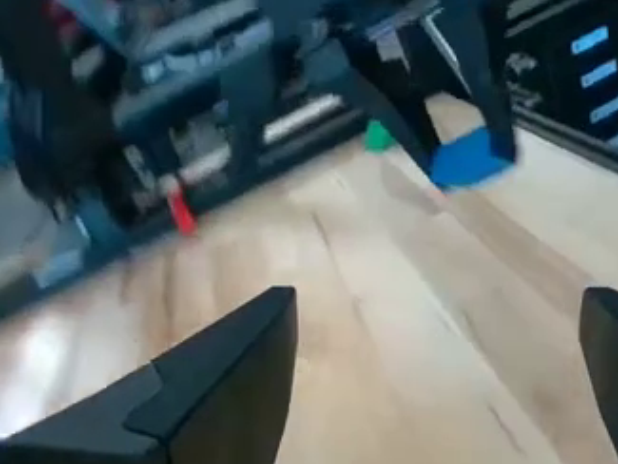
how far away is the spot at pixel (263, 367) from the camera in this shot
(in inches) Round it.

3 in

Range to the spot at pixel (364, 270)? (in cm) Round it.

41 cm

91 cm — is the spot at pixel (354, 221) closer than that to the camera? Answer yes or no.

yes

